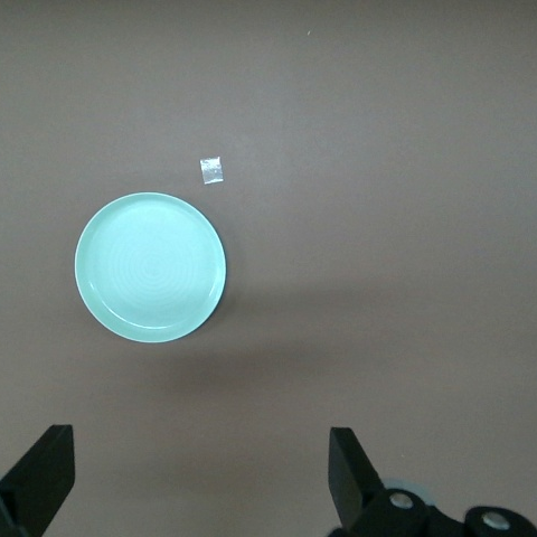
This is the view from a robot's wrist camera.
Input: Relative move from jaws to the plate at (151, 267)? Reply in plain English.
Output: Roughly 88 millimetres to the left, 36 millimetres up and 379 millimetres forward.
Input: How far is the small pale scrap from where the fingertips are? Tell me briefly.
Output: About 409 millimetres from the small pale scrap.
